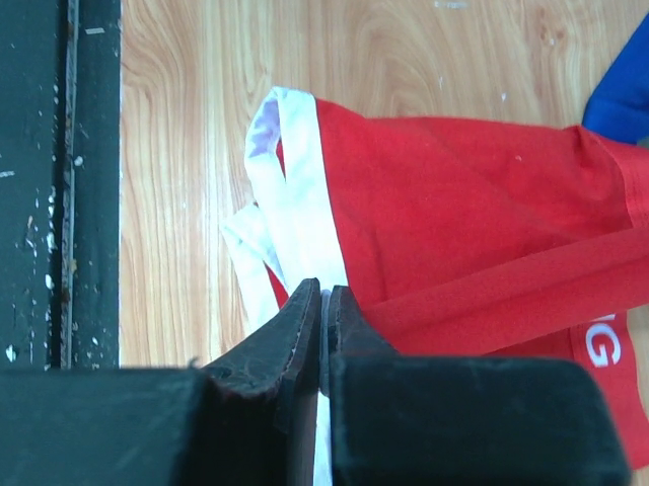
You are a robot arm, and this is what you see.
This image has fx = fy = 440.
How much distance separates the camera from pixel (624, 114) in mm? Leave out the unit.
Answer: 250
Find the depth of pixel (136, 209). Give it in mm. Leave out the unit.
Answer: 259
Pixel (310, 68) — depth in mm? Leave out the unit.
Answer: 271
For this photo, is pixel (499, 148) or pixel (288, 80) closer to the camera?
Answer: pixel (499, 148)
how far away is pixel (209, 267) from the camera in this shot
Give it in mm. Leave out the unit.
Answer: 252
